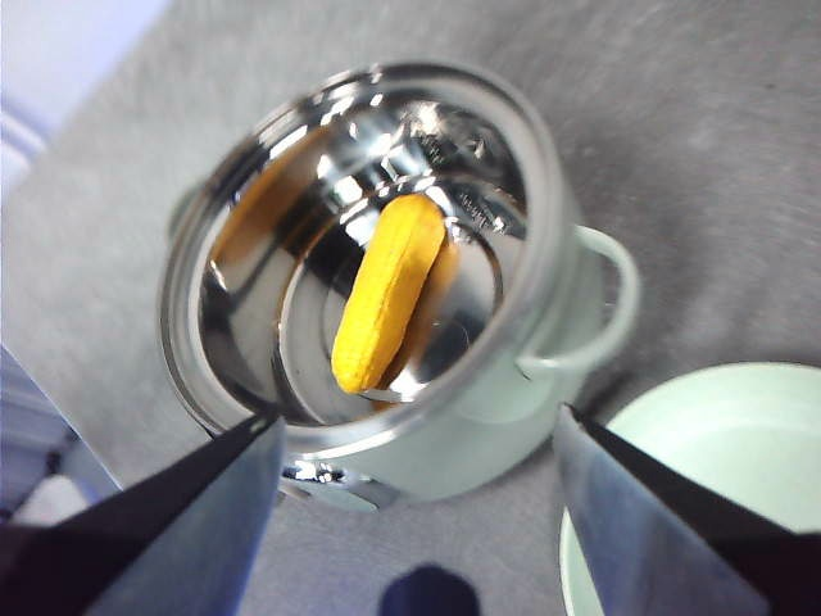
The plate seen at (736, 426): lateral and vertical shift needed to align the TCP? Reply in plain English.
Aiming the tool tip at the plate seen at (736, 426) without moving forward requires 17.1 cm right and 10.1 cm down.
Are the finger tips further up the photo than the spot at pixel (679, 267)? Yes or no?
No.
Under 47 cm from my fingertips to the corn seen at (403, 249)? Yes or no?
Yes.
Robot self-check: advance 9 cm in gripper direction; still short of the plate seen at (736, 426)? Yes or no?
Yes.
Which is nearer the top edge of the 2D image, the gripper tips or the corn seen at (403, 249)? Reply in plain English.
The corn seen at (403, 249) is closer to the top edge than the gripper tips.
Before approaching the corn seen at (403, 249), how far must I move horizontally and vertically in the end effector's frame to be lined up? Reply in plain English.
The in-plane displacement from the gripper axis to the corn seen at (403, 249) amounts to 1.0 cm left and 2.5 cm down.
